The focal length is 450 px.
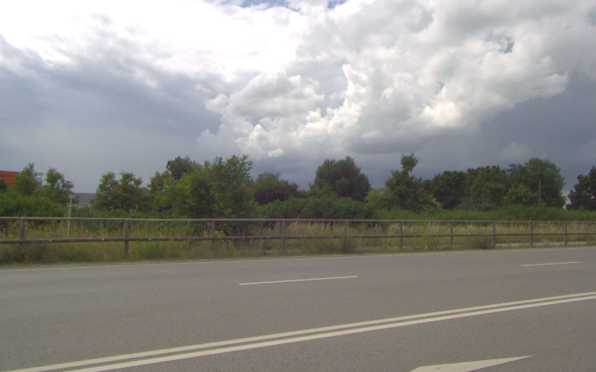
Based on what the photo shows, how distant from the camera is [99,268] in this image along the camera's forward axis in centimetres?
995

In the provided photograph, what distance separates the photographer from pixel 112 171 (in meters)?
37.8

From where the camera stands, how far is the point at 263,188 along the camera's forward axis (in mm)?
44556

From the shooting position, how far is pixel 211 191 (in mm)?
18654

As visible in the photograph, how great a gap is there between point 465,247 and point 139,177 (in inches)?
1160

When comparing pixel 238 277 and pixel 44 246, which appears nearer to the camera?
pixel 238 277

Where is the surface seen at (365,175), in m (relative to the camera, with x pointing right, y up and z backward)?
(11.62, 1.67, -78.95)

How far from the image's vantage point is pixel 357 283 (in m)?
8.84

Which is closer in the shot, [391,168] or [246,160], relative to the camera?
[246,160]

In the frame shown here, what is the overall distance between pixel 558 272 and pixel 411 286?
4969mm

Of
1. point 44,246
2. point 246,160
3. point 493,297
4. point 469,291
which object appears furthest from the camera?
point 246,160

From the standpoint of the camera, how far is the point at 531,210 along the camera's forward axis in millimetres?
36191

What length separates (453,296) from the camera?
7829mm

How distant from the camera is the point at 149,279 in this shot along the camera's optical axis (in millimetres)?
8610

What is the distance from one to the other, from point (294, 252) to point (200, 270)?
15.4ft

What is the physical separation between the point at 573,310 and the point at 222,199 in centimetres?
1392

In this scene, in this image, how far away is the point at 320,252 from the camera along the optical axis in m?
14.5

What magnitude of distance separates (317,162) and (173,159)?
88.0ft

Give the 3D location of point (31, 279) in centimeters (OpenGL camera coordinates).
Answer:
(-505, -171, -827)

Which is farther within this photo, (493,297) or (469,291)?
(469,291)

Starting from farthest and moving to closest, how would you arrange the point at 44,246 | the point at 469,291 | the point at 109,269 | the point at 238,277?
1. the point at 44,246
2. the point at 109,269
3. the point at 238,277
4. the point at 469,291

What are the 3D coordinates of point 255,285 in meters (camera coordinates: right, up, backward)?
(-0.80, -1.79, -8.35)

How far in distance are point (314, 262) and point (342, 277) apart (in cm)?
259
